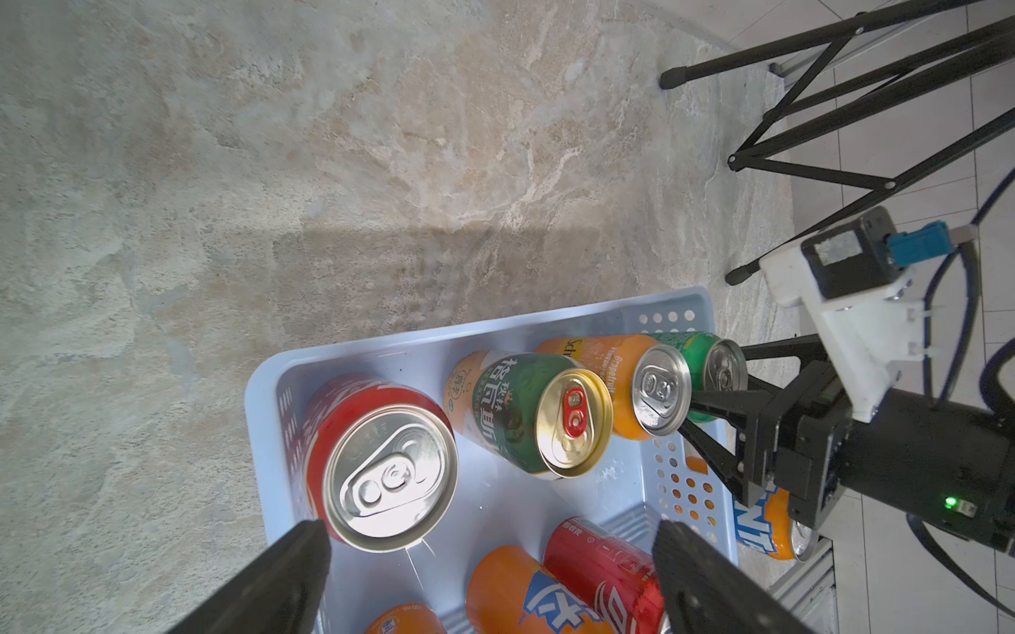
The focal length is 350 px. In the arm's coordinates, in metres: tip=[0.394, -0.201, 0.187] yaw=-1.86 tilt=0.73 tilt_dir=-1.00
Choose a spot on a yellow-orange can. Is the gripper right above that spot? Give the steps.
Yellow-orange can: pixel (643, 368)
Spot straight below the gripper: (422, 472)
Offset right in the picture ~ 0.134 m
Offset up in the picture ~ 0.038 m
Picture right, in the arm's axes = (cos(yaw), sin(yaw)) = (cos(-1.86), sin(-1.86)) = (-0.285, -0.958)
Picture up, in the arm's axes = (-sin(yaw), cos(yaw)) = (0.958, -0.285)
Move = offset right * picture right + offset up * picture up = 0.134 * (-0.285, -0.958) + 0.038 * (0.958, -0.285) = (-0.002, -0.139) m
New position = tip + move = (0.394, -0.201) + (-0.002, -0.139) = (0.392, -0.340) m
Length of the move = sqrt((-0.002)**2 + (-0.139)**2) = 0.139 m
Lined up (within 0.02 m)? 0.139 >= 0.02, so no
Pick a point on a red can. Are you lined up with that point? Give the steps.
Red can: pixel (375, 434)
Spot straight below the gripper: (422, 472)
Offset right in the picture ~ -0.018 m
Offset up in the picture ~ 0.016 m
Picture right, in the arm's axes = (cos(yaw), sin(yaw)) = (cos(-1.86), sin(-1.86)) = (-0.285, -0.958)
Picture up, in the arm's axes = (-sin(yaw), cos(yaw)) = (0.958, -0.285)
Move = offset right * picture right + offset up * picture up = -0.018 * (-0.285, -0.958) + 0.016 * (0.958, -0.285) = (0.020, 0.013) m
New position = tip + move = (0.394, -0.201) + (0.020, 0.013) = (0.414, -0.188) m
Length of the move = sqrt(0.020**2 + 0.013**2) = 0.024 m
Lined up (within 0.02 m)? 0.024 >= 0.02, so no
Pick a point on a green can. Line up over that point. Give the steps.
Green can: pixel (713, 355)
Spot straight below the gripper: (422, 472)
Offset right in the picture ~ 0.205 m
Offset up in the picture ~ 0.045 m
Picture right, in the arm's axes = (cos(yaw), sin(yaw)) = (cos(-1.86), sin(-1.86)) = (-0.285, -0.958)
Picture up, in the arm's axes = (-sin(yaw), cos(yaw)) = (0.958, -0.285)
Move = offset right * picture right + offset up * picture up = 0.205 * (-0.285, -0.958) + 0.045 * (0.958, -0.285) = (-0.015, -0.209) m
New position = tip + move = (0.394, -0.201) + (-0.015, -0.209) = (0.379, -0.410) m
Length of the move = sqrt((-0.015)**2 + (-0.209)**2) = 0.210 m
Lined up already (within 0.02 m)? 0.210 >= 0.02, so no
